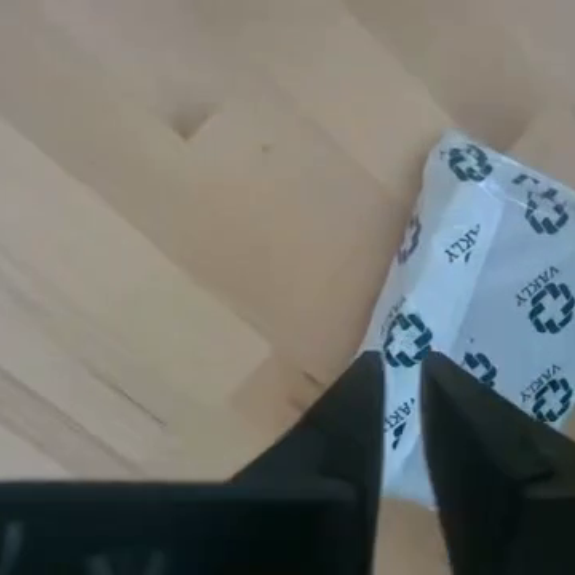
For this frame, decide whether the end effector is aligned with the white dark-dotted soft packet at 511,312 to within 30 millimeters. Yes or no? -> no
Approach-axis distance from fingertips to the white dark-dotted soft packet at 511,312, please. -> 0.110 meters
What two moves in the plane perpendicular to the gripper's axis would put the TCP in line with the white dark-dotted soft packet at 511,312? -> right by 0.058 meters; down by 0.032 meters
